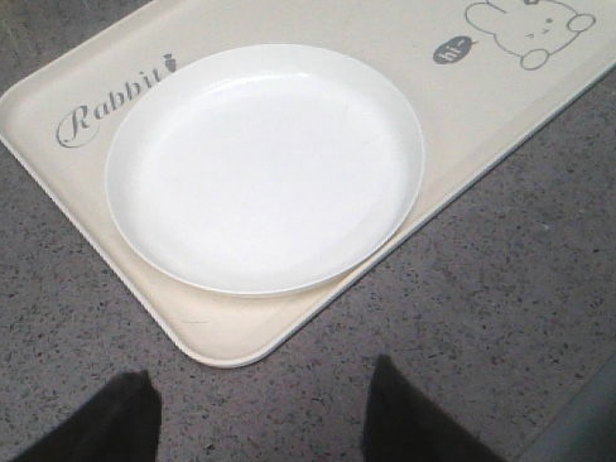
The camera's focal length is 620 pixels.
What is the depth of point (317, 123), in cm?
38.6
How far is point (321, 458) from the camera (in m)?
0.285
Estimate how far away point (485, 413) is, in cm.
28.8
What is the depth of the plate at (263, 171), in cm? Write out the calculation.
True size ≈ 18.2 cm
Opposite edges: (106, 170), (423, 170)
Apparent size = 423 − 106 = 317 px
Depth = focal length × true size ÷ apparent size = 620 × 18.2 ÷ 317 = 35.6 cm
